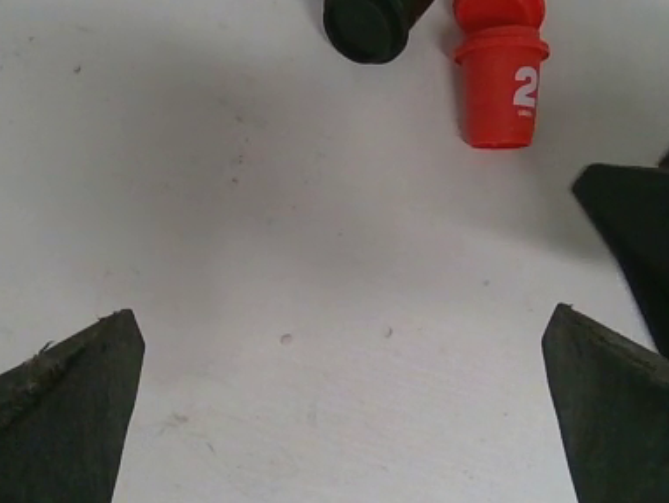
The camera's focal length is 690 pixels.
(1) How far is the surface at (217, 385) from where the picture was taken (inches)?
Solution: Looks like 9.4 in.
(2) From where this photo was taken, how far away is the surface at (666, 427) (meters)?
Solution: The camera is 0.097 m from the surface at (666, 427).
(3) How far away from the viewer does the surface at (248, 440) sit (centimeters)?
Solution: Close to 24.0 cm.
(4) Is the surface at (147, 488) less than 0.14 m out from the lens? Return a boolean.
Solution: false
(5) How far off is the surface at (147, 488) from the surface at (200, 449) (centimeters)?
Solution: 2.1 cm or so.
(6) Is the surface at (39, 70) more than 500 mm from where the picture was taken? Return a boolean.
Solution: false
